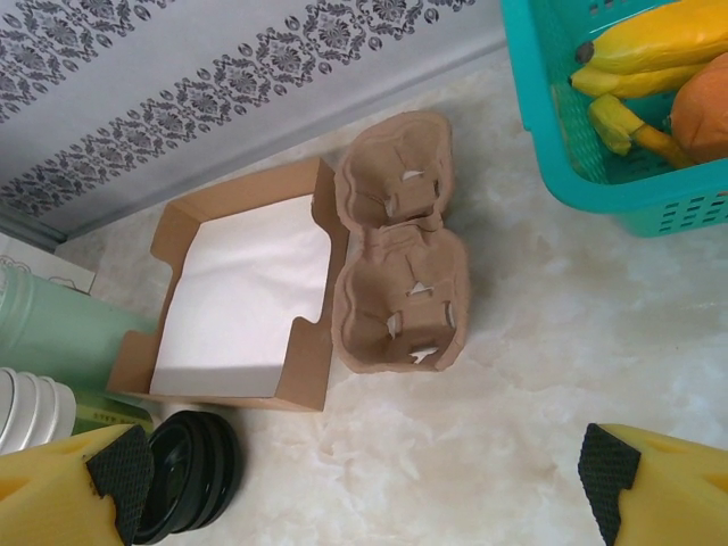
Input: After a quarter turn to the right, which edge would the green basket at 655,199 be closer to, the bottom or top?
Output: bottom
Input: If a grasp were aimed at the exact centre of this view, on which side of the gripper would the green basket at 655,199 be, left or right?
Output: right
